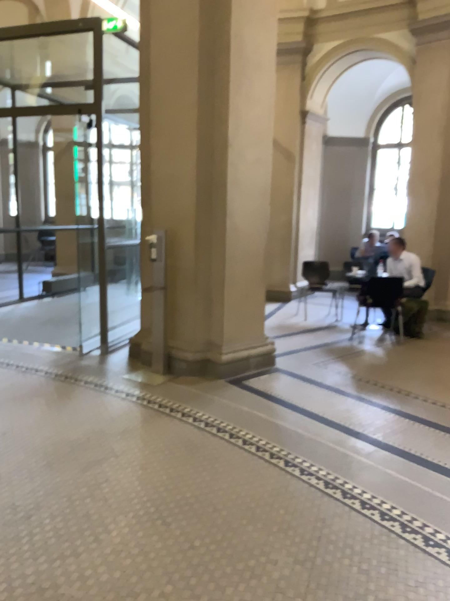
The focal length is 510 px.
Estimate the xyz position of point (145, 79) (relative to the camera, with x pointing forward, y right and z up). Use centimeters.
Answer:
(463, -74, 200)

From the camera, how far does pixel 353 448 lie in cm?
332

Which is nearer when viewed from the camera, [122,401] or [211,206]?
[122,401]

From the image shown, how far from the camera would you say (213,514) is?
2.56 metres

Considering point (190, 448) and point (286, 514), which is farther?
point (190, 448)

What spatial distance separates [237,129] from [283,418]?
8.16 ft

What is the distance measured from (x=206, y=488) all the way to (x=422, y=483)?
1243 millimetres

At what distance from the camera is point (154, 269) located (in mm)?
4812

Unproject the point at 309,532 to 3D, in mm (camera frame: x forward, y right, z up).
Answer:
(2439, 403, -1129)

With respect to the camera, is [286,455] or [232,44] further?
[232,44]

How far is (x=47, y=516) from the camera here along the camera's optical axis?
2506mm

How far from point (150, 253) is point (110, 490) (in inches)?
101

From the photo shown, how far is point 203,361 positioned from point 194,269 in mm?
857

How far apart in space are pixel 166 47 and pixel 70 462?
138 inches

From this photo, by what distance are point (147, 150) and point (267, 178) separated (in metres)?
1.16

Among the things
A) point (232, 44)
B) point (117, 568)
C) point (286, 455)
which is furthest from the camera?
point (232, 44)

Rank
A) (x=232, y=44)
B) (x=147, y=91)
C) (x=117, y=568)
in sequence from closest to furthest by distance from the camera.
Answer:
(x=117, y=568), (x=232, y=44), (x=147, y=91)

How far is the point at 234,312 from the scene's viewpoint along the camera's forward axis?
4738 millimetres

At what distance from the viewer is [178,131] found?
4.51 meters

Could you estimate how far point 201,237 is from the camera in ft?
15.1

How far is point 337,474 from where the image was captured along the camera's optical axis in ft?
9.80

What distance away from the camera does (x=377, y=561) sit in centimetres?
227

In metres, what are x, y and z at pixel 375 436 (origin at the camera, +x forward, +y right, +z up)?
(3.50, 1.03, -0.95)
